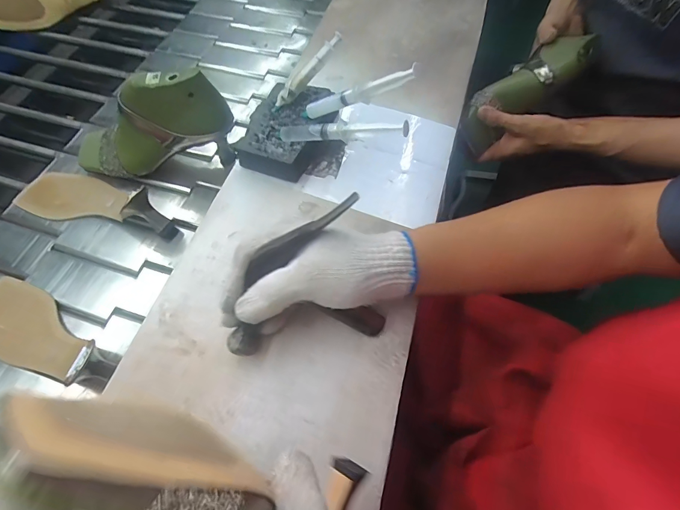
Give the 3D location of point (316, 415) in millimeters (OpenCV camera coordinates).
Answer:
(-20, 137, 319)

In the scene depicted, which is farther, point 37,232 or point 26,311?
point 37,232

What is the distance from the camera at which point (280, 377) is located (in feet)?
1.099

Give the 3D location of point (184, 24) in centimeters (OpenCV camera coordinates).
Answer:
(-30.4, -44.9, 73.1)

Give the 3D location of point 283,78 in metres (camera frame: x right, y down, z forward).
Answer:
(-0.094, -0.296, 0.628)

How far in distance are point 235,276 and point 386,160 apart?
24.7cm

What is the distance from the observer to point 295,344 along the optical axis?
13.55 inches

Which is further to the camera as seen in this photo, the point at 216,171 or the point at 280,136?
the point at 216,171

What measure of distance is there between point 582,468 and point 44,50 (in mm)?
1012

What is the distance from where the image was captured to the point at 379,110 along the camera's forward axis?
0.503 metres

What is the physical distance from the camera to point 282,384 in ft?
1.092

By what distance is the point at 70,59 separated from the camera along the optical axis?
2.259 ft

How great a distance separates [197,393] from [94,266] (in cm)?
24.1

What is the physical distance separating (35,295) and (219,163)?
274mm

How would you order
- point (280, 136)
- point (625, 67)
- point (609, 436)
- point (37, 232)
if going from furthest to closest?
point (625, 67)
point (37, 232)
point (280, 136)
point (609, 436)

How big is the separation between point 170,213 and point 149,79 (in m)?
0.225

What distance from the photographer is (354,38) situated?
1.880 feet

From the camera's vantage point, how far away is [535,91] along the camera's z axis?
54.8 cm

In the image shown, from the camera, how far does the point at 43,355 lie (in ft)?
1.297

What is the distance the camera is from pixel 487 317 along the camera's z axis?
18.10 inches

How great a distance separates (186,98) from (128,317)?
0.264 m

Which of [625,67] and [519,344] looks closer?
[519,344]

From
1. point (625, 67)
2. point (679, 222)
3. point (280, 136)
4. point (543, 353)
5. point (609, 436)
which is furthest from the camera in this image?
point (625, 67)
